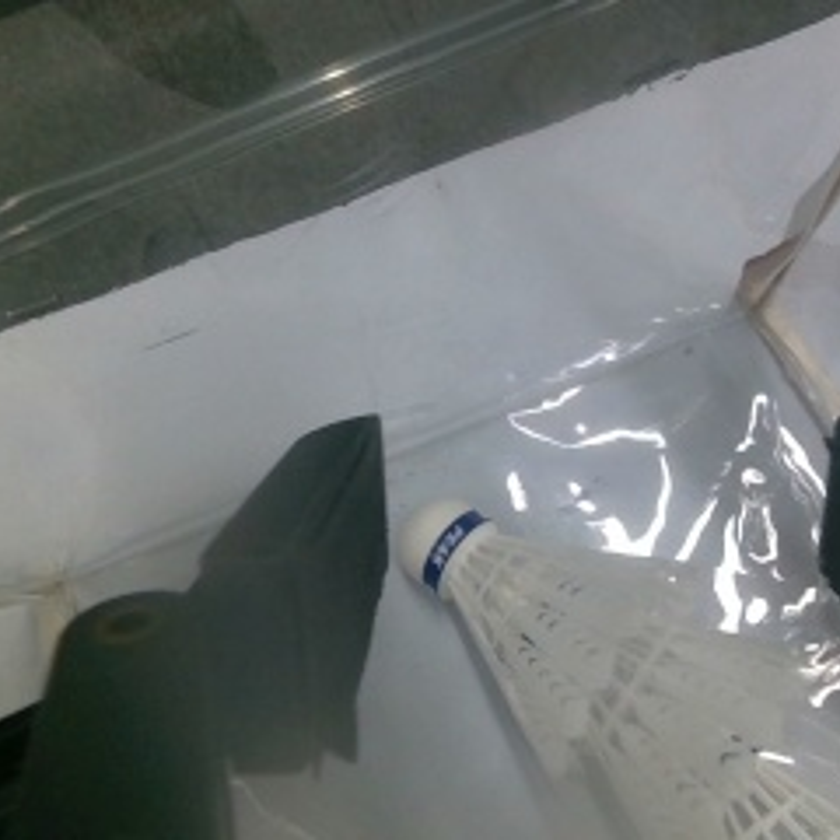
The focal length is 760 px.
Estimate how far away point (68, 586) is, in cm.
22.5
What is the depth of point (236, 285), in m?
0.259
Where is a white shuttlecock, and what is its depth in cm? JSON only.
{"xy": [649, 698], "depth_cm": 21.7}
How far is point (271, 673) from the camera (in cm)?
6.9
